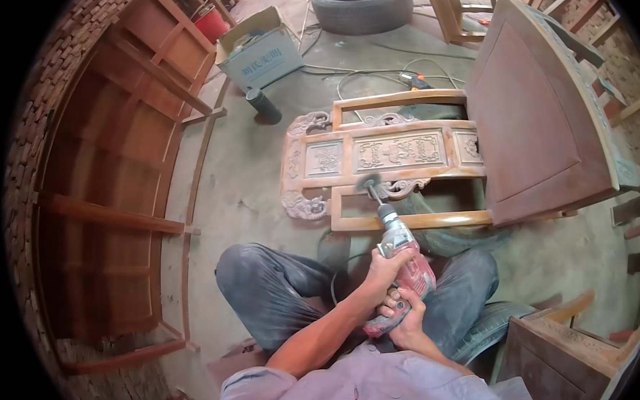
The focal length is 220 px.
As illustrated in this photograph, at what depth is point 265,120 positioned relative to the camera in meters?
0.97

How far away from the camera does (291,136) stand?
69.7cm

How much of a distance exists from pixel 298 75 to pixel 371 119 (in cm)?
62.3

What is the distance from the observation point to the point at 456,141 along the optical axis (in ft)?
1.67

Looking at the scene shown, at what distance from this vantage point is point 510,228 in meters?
0.44

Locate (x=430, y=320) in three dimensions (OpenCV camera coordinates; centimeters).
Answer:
(24.0, 26.8, 39.1)

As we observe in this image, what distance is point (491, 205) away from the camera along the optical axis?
439mm

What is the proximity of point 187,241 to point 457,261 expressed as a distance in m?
1.14

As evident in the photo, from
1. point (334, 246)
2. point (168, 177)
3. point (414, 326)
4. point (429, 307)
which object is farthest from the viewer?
point (168, 177)

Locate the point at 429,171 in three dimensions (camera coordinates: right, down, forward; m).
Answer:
(0.281, -0.075, 0.516)

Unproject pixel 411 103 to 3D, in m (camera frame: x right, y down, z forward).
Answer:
(0.278, -0.305, 0.603)

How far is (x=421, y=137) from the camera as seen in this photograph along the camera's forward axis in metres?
0.55

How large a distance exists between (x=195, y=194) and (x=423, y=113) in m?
1.10

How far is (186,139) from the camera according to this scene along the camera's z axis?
1136 mm

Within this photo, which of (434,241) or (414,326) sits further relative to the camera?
(434,241)

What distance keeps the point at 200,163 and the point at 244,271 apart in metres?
0.93

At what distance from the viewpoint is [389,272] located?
1.296ft

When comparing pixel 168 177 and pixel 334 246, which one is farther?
pixel 168 177

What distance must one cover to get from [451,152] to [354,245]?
45.3cm

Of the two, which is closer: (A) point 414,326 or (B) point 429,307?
(A) point 414,326

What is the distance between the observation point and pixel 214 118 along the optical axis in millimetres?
1054

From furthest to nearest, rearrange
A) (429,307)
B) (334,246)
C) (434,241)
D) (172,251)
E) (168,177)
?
(168,177), (172,251), (334,246), (434,241), (429,307)

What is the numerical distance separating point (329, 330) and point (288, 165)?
1.606 ft
